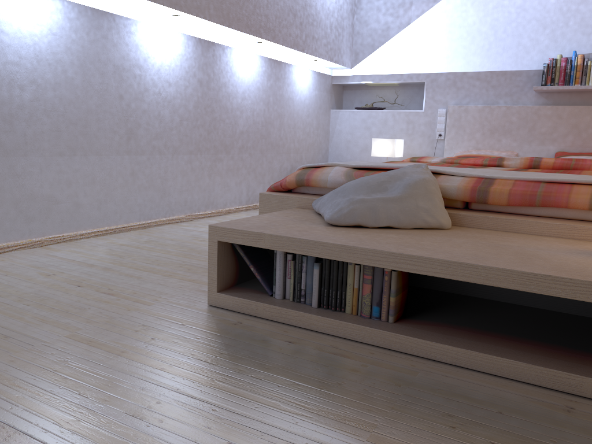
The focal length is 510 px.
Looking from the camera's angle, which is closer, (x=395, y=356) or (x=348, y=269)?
(x=395, y=356)

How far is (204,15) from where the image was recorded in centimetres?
336

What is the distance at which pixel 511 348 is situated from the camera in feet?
4.81

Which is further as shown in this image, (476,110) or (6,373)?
(476,110)

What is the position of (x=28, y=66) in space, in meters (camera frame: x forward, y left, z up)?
(2.60, 1.36, 0.79)

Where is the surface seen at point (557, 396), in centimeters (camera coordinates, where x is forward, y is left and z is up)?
(131, -67, -45)

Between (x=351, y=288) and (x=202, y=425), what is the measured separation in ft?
2.40

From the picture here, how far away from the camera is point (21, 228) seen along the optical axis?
2.67 metres

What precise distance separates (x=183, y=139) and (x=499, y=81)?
116 inches

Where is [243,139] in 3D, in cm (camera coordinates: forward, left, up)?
(426, 43, 68)

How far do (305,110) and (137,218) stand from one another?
2.35 meters

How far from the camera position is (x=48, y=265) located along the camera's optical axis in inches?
94.1

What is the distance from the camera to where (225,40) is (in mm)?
3912

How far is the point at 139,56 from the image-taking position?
3.21m

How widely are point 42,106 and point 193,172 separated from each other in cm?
125

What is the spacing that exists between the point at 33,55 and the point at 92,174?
705 millimetres

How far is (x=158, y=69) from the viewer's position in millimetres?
3355

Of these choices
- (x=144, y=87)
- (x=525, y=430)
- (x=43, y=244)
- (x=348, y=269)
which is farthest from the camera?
(x=144, y=87)

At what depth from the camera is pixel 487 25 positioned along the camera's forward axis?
469 centimetres

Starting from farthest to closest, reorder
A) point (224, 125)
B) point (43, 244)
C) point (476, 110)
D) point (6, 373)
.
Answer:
point (476, 110) > point (224, 125) > point (43, 244) > point (6, 373)

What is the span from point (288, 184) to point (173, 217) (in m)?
1.39

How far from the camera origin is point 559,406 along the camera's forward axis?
4.15 feet

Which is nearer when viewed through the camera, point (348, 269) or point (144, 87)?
point (348, 269)
